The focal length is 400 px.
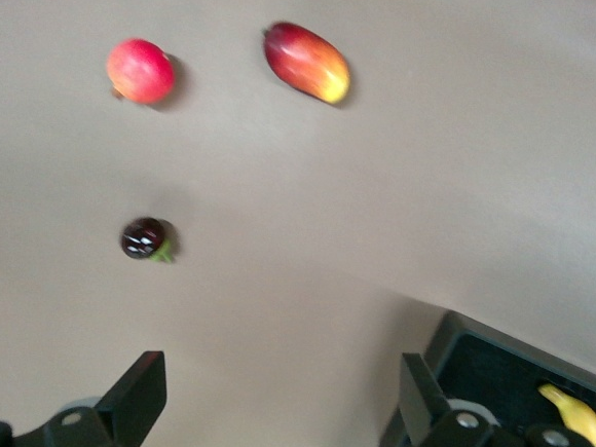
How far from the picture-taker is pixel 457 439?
0.10 meters

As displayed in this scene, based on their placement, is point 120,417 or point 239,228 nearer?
point 120,417

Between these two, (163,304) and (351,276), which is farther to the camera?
(163,304)

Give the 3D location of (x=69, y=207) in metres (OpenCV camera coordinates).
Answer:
(-0.349, -0.025, 0.612)

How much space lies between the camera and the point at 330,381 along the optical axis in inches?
21.87

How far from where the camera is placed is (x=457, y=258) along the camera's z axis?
505mm

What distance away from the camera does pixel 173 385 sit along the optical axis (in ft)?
1.99

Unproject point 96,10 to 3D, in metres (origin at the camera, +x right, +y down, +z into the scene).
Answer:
(-0.289, -0.305, 0.573)

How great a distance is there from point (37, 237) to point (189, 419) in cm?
36.9

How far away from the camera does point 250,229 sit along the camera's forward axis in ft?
1.83

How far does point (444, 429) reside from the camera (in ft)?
0.33

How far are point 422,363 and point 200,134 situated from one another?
48.8cm

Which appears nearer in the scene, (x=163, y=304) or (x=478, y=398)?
(x=478, y=398)

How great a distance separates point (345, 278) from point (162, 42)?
1.359ft

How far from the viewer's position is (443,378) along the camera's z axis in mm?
521

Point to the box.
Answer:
(519, 359)

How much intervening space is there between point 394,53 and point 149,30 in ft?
1.11

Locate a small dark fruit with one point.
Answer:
(142, 238)

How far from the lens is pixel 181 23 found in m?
0.55
